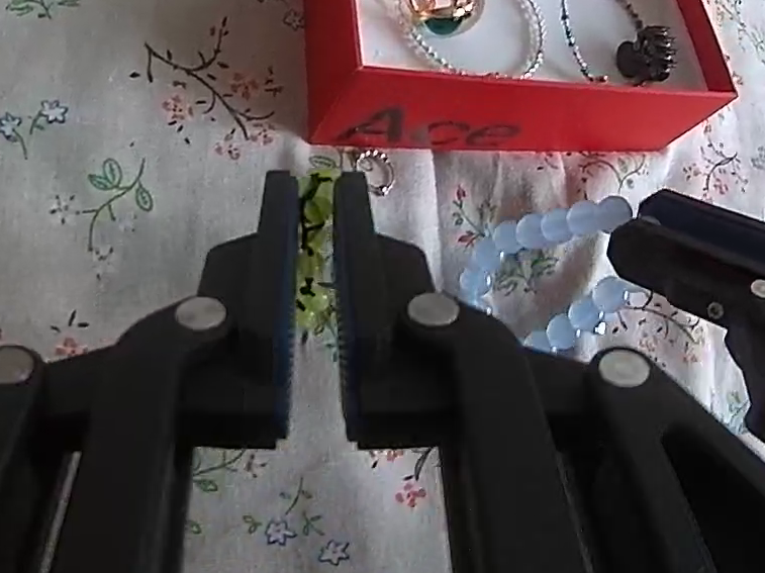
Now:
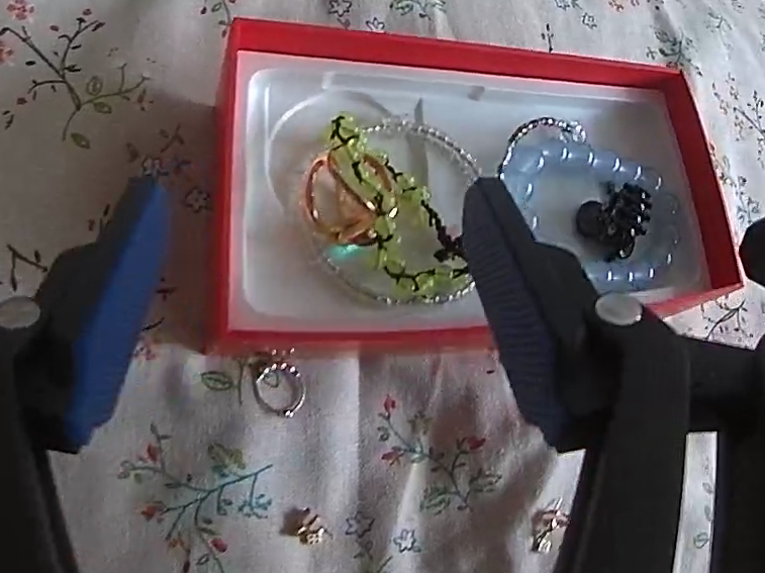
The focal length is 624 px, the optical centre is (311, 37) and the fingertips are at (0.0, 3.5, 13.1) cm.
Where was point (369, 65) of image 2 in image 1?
out of view
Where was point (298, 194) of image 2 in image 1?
out of view
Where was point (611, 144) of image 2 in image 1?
out of view
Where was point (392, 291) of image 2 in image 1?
[471, 69]
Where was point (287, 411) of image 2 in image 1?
[382, 190]
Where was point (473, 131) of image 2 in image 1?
out of view
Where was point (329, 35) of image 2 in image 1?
out of view
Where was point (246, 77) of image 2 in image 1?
out of view
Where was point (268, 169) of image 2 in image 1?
out of view
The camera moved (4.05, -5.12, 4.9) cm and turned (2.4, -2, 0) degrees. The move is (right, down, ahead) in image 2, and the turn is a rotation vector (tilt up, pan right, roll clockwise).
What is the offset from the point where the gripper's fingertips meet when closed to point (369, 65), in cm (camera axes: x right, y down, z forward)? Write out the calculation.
Match in image 1: out of view, so can't triangulate
Estimated depth ≈ 19.9 cm
Right of the camera = (x − centre x) × depth / focal length = (369 − 311) × 19.9 / 624 = 1.8 cm
Down from the camera = (y − centre y) × depth / focal length = (65 − 37) × 19.9 / 624 = 0.9 cm
From the fingertips = (right, down, depth) − fingertips = (1.8, 0.9, 19.9) − (0.0, 3.5, 13.1) = (1.8, -2.6, 6.8) cm
Is that point where the fingertips would close? no
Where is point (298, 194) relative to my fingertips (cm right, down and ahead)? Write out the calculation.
Match in image 1: out of view, so can't triangulate
Estimated depth ≈ 17.8 cm
Right of the camera = (x − centre x) × depth / focal length = (298 − 311) × 17.8 / 624 = -0.4 cm
Down from the camera = (y − centre y) × depth / focal length = (194 − 37) × 17.8 / 624 = 4.5 cm
From the fingertips = (right, down, depth) − fingertips = (-0.4, 4.5, 17.8) − (0.0, 3.5, 13.1) = (-0.4, 1.0, 4.7) cm
Is that point where the fingertips would close? no
